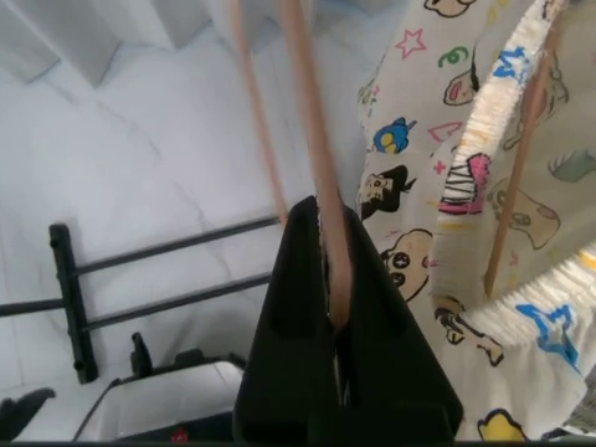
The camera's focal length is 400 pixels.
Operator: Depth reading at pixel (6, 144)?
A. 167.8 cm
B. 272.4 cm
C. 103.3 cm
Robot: C
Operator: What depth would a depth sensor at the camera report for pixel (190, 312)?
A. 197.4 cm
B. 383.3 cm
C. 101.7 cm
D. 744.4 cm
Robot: C
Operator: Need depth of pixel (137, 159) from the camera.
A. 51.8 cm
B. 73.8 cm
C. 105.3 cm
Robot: C
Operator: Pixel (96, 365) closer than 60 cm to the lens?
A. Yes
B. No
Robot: B
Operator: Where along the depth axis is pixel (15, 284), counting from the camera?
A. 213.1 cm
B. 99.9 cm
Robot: B
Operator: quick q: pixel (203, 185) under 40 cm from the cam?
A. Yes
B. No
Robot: B
